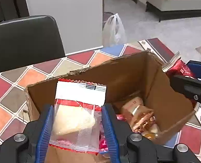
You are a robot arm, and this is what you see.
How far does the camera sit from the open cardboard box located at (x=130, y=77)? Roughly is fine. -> 32 centimetres
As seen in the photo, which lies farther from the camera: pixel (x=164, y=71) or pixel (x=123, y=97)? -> Pixel (x=123, y=97)
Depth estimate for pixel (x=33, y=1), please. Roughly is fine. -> 96 centimetres
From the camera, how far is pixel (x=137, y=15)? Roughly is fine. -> 218 centimetres
